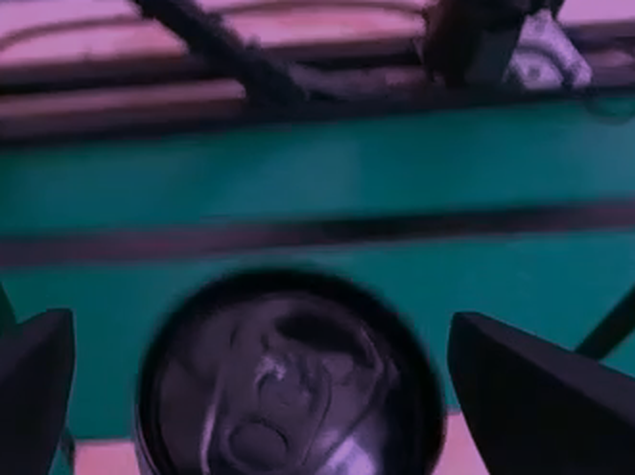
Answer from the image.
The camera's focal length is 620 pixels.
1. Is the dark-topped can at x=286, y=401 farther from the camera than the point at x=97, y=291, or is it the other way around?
The point at x=97, y=291
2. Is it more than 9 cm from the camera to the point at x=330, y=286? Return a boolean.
True
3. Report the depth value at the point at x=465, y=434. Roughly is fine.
29 cm
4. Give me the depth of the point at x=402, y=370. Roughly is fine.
12 cm
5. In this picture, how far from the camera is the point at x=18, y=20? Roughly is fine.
44 cm
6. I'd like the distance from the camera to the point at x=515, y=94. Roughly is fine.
48 cm
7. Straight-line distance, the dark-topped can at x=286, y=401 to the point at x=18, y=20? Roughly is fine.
44 cm
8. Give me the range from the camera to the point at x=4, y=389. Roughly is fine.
7 cm
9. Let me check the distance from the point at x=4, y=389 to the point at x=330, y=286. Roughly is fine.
7 cm
